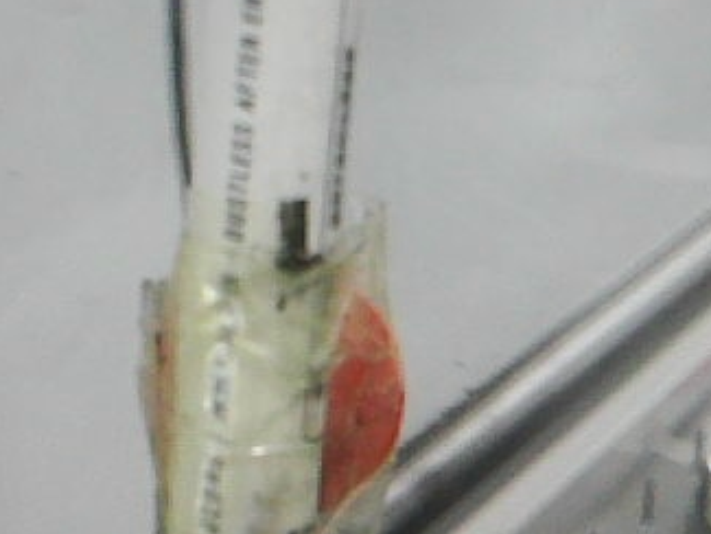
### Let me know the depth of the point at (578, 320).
31.5 cm

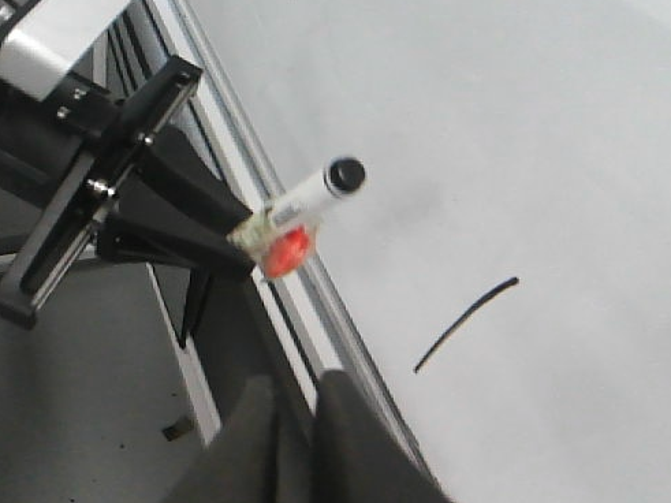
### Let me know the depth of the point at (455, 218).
30.9 cm

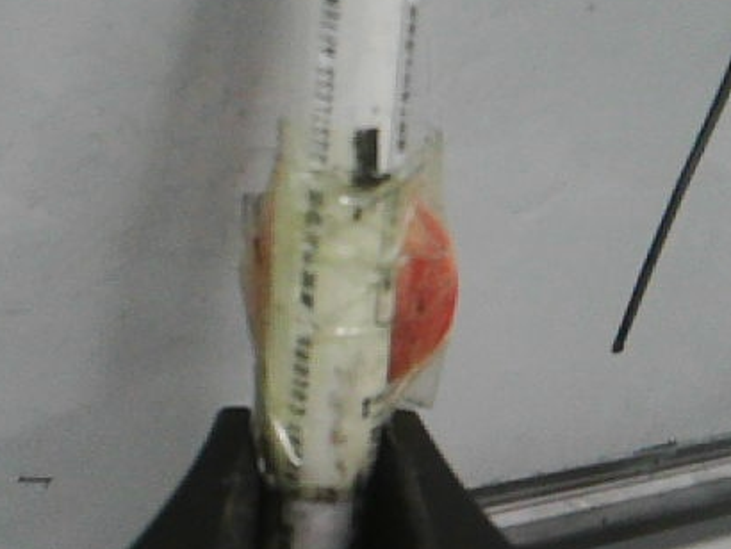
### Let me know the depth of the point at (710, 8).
14.3 cm

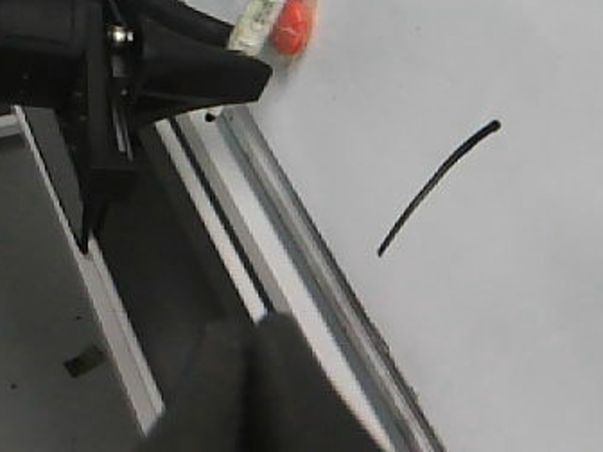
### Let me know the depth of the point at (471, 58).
29.2 cm

